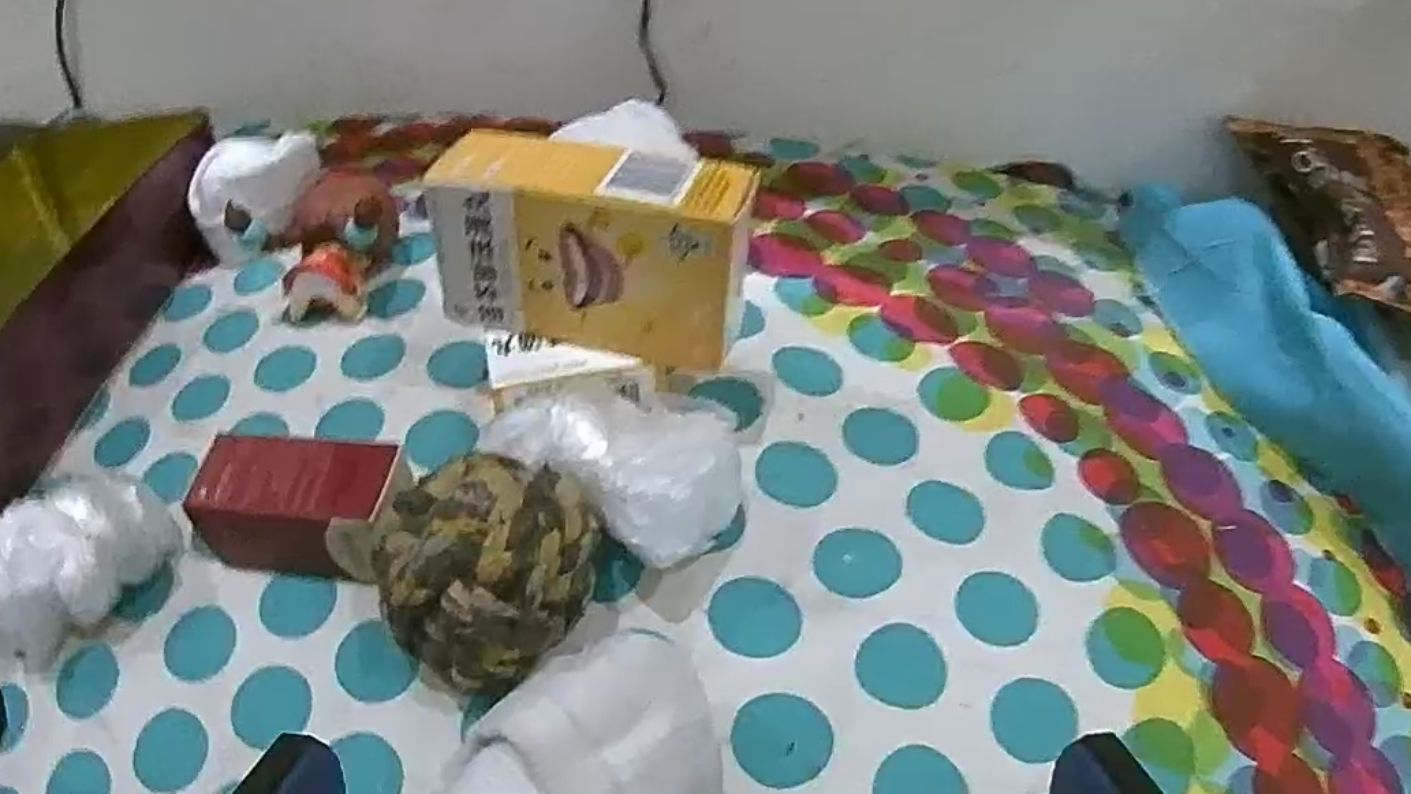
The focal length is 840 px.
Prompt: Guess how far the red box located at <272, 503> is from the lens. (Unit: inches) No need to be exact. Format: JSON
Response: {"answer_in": 8}

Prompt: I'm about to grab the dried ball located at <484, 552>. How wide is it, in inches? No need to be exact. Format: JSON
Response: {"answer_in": 2}

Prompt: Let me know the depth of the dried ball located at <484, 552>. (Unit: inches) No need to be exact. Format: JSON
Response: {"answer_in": 7}

